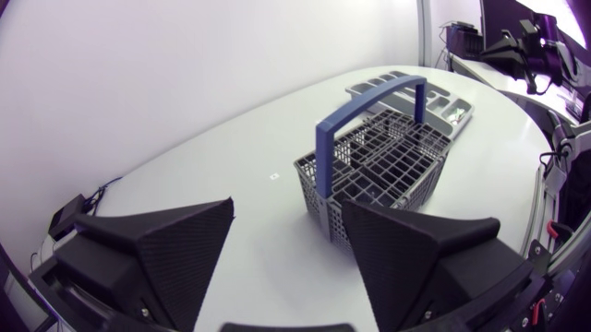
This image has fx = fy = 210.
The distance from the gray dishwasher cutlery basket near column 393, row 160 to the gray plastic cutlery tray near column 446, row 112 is 39.0 centimetres.
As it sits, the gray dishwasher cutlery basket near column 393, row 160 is 21.1 centimetres tall.
